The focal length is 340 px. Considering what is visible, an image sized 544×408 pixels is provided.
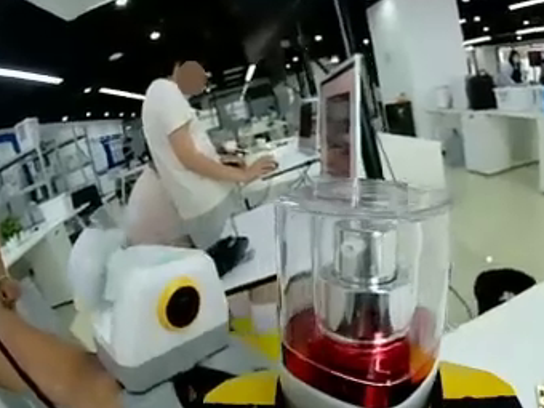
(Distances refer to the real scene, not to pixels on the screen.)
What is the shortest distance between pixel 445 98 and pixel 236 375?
442.9 cm

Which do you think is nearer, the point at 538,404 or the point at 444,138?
the point at 538,404

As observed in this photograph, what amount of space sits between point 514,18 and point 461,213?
14.319 ft

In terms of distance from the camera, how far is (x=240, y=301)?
5.177ft

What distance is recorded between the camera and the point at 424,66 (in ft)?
13.011

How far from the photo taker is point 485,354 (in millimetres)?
378

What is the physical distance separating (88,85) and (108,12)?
7.398 ft

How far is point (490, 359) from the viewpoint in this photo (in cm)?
36.5

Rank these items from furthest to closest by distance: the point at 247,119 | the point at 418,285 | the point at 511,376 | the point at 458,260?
the point at 247,119 > the point at 458,260 > the point at 511,376 > the point at 418,285

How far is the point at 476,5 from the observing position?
419.9 cm

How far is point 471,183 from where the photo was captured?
122.07 inches

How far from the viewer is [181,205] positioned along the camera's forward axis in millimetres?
1325

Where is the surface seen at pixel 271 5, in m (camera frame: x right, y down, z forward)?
(-0.021, -0.339, 0.515)

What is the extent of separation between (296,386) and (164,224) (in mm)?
1510

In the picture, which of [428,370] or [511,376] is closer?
[428,370]

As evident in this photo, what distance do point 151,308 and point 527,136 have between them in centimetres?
407.9

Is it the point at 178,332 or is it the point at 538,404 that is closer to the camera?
the point at 178,332

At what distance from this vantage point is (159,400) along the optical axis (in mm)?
151

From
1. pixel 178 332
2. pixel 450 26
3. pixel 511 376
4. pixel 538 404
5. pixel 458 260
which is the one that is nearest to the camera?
pixel 178 332

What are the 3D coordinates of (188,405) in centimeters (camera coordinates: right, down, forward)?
(-5.3, 10.8, 16.1)

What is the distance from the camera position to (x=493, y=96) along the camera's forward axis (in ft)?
9.450

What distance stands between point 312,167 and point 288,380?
128.5cm

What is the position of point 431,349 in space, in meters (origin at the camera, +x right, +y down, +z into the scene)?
(0.037, 0.036, 0.071)
